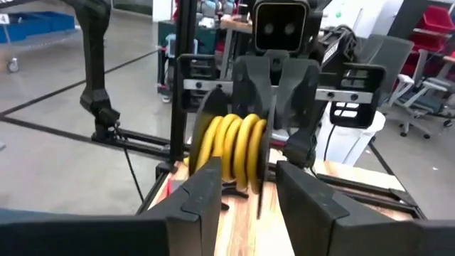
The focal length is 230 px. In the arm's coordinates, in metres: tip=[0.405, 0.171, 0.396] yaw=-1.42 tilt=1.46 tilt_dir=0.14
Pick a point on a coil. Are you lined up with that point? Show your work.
Coil: pixel (231, 145)
Where the gripper would land, going straight down: (250, 168)
Gap right in the image ≈ -0.010 m
Gap up in the image ≈ 0.006 m
Image right, in the arm's axes = (cos(yaw), sin(yaw)) = (cos(-1.42), sin(-1.42)) = (0.150, -0.989)
Image up, in the arm's axes = (-sin(yaw), cos(yaw)) = (0.989, 0.150)
Move = gap right · image right + gap up · image up = -0.010 · (0.150, -0.989) + 0.006 · (0.989, 0.150) = (0.004, 0.011) m
Goal = tip + move = (0.405, 0.171) + (0.004, 0.011) = (0.409, 0.182) m
Length of the move = √(0.004² + 0.011²) = 0.012 m
Lined up (within 0.02 m)? 0.012 < 0.02, so yes
